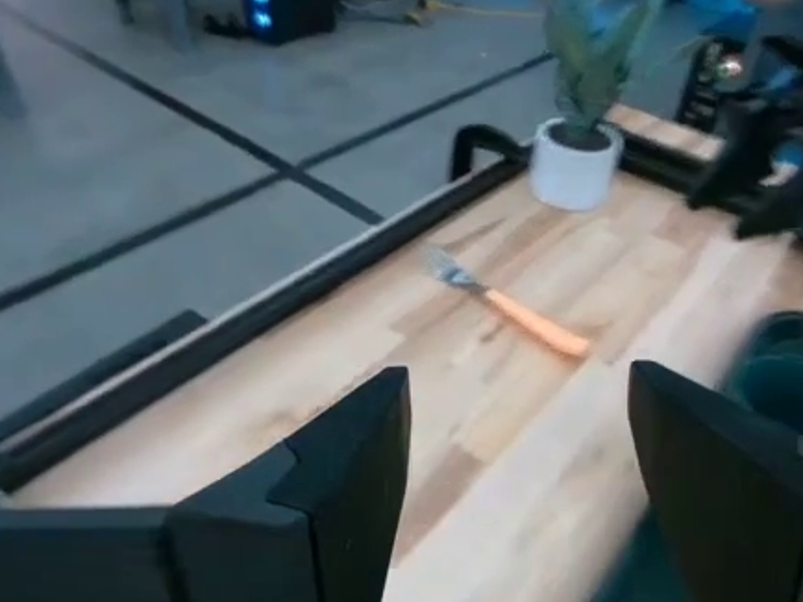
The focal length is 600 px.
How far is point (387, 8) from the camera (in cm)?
383.5
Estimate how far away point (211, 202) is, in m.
2.18
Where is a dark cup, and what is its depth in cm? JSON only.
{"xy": [792, 389], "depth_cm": 39.1}
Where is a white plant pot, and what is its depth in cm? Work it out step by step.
Pixel: (574, 171)
Opposite edges: (531, 159), (615, 171)
Size in the image = √((615 − 531)² + (171 − 159)²) = 85 px
Physical size ≈ 9.9 cm
Distance from the camera = focal length × physical size / size in the image = 600 × 9.9 / 85 = 69.9 cm
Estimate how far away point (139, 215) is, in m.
2.09
